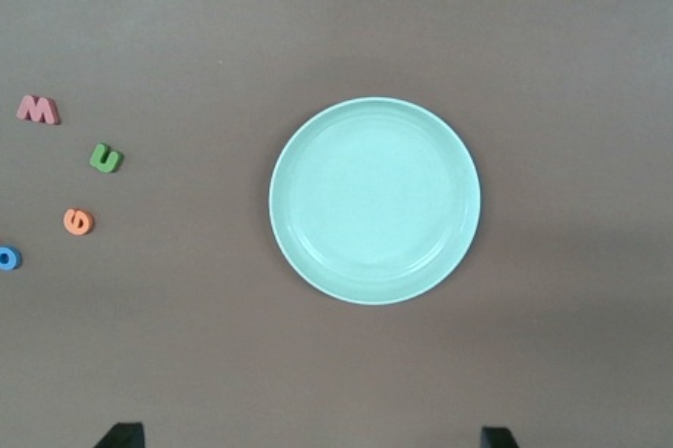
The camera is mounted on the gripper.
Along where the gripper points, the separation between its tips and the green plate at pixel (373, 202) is 15.8 inches.
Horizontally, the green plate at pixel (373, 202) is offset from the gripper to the right.
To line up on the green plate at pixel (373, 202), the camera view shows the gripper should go up.
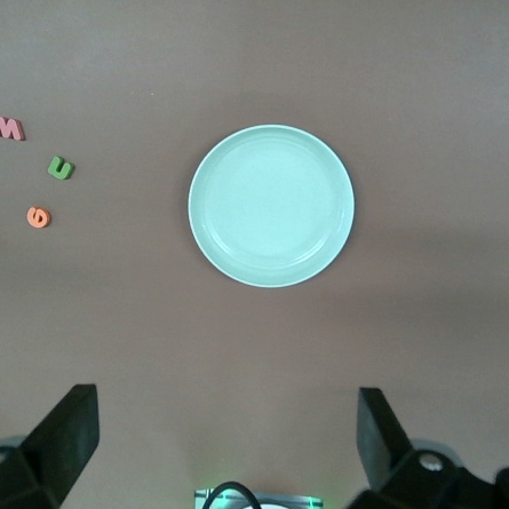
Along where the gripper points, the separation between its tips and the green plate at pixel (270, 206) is 15.6 inches.
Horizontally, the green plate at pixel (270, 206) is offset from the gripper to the right.
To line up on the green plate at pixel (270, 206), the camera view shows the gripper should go up.
